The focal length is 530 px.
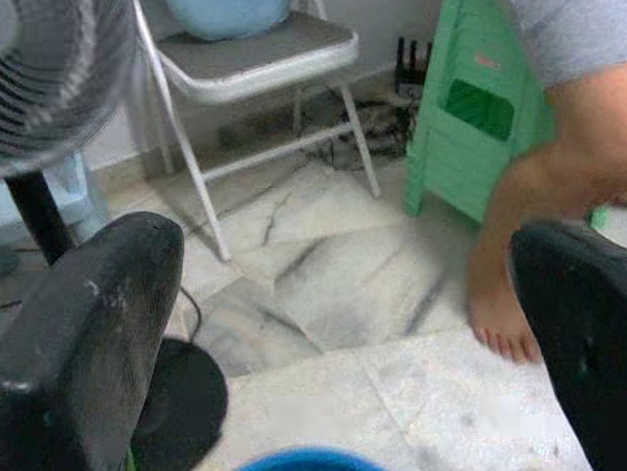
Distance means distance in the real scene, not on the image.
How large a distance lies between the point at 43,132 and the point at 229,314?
0.62m

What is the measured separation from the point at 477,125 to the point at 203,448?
0.75 metres

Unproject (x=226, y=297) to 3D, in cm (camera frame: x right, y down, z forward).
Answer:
(-17.5, 12.5, 106.7)

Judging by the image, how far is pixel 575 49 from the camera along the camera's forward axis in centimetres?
61.7

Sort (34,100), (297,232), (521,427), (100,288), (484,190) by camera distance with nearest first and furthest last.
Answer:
(100,288) < (34,100) < (521,427) < (484,190) < (297,232)

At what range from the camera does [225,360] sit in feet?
3.15

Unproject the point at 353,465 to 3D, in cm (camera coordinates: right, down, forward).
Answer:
(4.2, 23.9, 55.8)

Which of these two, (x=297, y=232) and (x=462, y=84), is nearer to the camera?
(x=462, y=84)

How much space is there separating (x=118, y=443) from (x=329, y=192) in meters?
1.23

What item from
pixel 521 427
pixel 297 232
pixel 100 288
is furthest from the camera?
pixel 297 232

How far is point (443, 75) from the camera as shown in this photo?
3.233 ft

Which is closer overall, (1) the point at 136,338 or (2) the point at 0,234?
(1) the point at 136,338

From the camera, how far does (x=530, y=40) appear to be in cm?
67.3

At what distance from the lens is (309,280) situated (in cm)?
108.6

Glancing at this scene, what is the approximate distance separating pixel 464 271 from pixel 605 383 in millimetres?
1039

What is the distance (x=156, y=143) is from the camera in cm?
138.0

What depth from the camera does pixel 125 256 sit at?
7.7cm

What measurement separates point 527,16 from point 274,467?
0.62m

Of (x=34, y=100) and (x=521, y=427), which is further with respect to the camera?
(x=521, y=427)

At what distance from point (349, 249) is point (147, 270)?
3.505 feet

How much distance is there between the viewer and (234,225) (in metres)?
1.24

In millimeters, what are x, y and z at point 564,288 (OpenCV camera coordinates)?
(40, 8, 83)

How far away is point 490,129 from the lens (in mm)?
992
